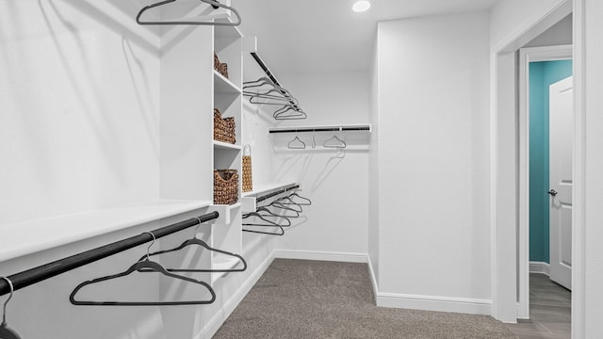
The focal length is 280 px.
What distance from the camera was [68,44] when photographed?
3.19 feet

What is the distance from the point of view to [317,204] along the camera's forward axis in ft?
12.5

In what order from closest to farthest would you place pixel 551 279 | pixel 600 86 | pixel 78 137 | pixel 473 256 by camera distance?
1. pixel 78 137
2. pixel 600 86
3. pixel 473 256
4. pixel 551 279

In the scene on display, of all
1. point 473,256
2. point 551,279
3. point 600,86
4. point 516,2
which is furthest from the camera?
point 551,279

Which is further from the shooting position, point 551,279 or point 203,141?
point 551,279

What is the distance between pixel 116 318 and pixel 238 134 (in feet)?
3.43

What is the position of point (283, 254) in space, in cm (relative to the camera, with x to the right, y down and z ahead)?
(-25, 114, 383)

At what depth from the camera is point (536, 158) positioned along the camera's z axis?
3318 mm

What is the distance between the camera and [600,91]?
126cm

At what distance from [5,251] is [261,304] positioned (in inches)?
87.6

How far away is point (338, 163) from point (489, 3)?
218 cm

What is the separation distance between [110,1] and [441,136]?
2.35m

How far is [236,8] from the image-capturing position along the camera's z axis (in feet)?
7.34

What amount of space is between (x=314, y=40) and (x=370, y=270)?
2.53 meters

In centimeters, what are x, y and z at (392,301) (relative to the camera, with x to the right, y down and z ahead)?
(79, 114, 246)

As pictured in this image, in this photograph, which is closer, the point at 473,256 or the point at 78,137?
the point at 78,137

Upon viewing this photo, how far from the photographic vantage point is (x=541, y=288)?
289 centimetres

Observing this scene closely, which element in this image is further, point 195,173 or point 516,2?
point 516,2

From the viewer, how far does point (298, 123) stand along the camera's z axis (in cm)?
384

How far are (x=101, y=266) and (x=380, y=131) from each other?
2159 mm

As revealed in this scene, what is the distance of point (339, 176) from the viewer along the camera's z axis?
374 centimetres

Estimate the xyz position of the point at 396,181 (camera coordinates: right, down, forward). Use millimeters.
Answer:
(829, 103, 2494)

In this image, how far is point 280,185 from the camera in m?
2.95
